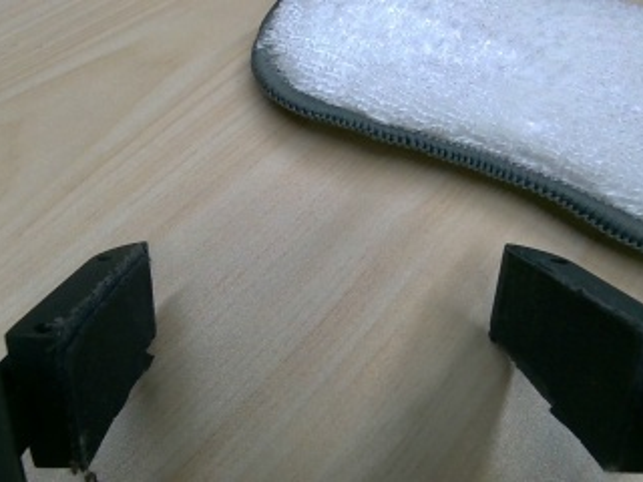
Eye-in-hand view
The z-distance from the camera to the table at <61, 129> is 126 mm.
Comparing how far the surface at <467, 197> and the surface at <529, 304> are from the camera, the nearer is the surface at <529, 304>.
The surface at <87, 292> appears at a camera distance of 66 mm.
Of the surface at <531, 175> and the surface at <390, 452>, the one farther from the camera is the surface at <531, 175>.
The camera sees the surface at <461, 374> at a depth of 102 mm.
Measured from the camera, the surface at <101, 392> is 65 mm away.
